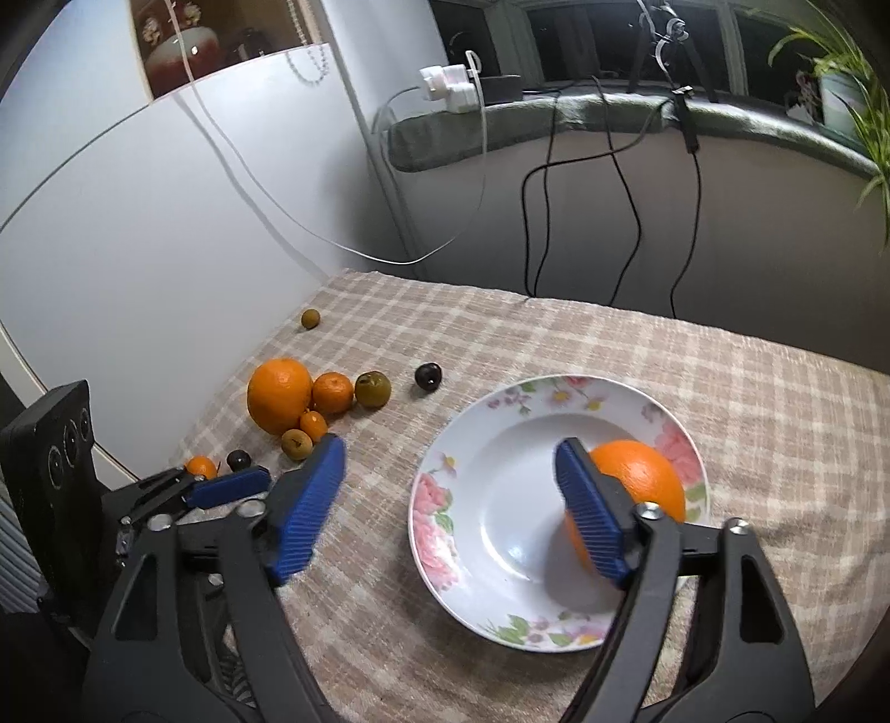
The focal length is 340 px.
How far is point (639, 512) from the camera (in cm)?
6.9
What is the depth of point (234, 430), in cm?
32.7
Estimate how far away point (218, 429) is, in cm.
33.4
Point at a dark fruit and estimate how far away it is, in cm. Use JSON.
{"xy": [428, 375], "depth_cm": 29.5}
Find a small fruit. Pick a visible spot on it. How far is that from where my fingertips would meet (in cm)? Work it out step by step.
Where the fingertips would meet: at (451, 446), depth: about 12.9 cm
Small fruit: at (372, 387), depth: about 29.5 cm
Forward = object depth - fingertip depth = 29.5 - 12.9 = 16.6 cm
Right of the fingertips: about -6.8 cm
Down from the fingertips: about -0.5 cm
Distance = sqrt(forward^2 + right^2 + down^2) = sqrt(16.6^2 + (-6.8)^2 + (-0.5)^2) = 17.9 cm
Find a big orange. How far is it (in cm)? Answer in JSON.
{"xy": [279, 390], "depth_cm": 27.3}
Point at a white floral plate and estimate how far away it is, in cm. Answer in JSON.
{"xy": [493, 550], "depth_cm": 18.2}
